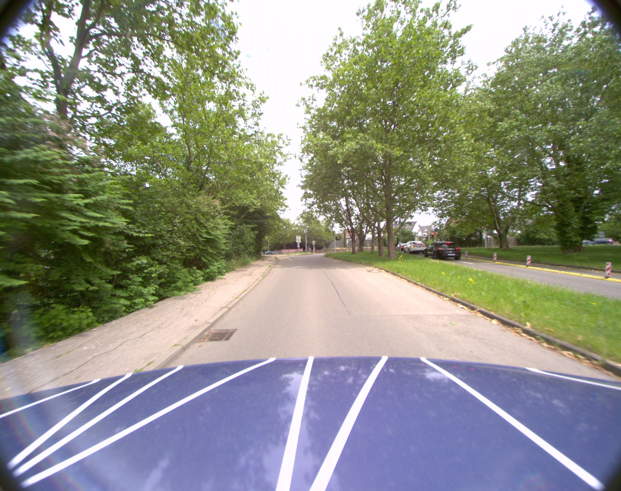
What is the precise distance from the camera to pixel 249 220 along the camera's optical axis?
25463mm

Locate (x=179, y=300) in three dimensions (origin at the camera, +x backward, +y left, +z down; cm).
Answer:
(-635, 385, 152)

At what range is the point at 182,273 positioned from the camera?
7442 millimetres

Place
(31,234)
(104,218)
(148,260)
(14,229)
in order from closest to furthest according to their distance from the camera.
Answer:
(14,229), (31,234), (104,218), (148,260)

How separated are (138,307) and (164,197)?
14.2 feet

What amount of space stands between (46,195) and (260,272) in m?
9.39

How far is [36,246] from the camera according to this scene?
3.47m

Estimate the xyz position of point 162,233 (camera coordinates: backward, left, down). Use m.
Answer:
(-6.34, 4.34, -0.43)

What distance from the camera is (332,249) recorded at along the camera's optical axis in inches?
3038

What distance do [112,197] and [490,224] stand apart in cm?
3805

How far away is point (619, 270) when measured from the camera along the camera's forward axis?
432 inches

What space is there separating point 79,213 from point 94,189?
2.66 feet

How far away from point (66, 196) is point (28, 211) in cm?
70

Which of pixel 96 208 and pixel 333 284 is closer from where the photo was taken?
pixel 96 208

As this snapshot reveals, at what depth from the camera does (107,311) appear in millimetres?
4557

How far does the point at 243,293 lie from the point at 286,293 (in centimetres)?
145

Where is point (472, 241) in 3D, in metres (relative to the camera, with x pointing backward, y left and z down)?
(-58.36, -42.97, -1.65)

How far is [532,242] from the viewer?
187 feet

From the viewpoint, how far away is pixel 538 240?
5578cm

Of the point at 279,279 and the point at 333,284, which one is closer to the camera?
the point at 333,284

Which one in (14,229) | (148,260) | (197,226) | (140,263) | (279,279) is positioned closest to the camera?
(14,229)

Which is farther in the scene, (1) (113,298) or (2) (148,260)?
(2) (148,260)

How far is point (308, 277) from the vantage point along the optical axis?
1075 cm
